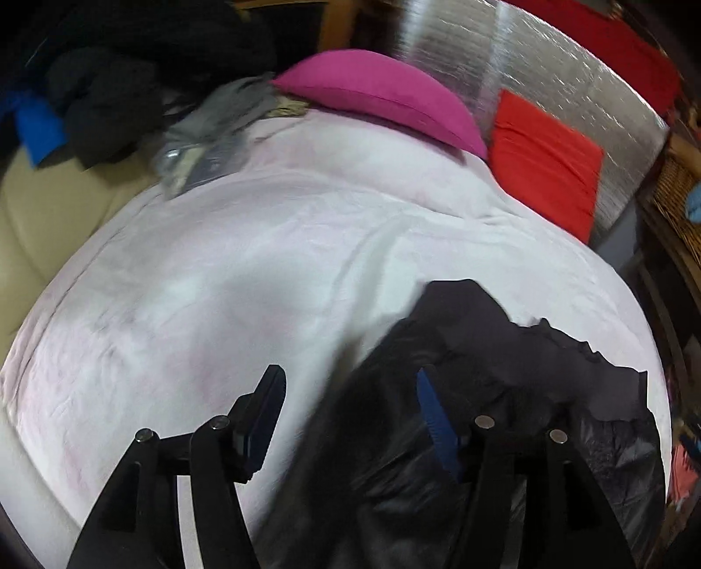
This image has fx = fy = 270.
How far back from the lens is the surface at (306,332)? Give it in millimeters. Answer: 229 mm
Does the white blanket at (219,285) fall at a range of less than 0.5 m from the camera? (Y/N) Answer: Y
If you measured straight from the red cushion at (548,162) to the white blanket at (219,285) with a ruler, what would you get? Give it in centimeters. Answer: 81.6 cm
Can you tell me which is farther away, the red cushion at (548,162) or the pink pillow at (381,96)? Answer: the red cushion
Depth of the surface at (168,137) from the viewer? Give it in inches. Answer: 11.5 in
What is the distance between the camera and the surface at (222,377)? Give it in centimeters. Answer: 19.3 cm
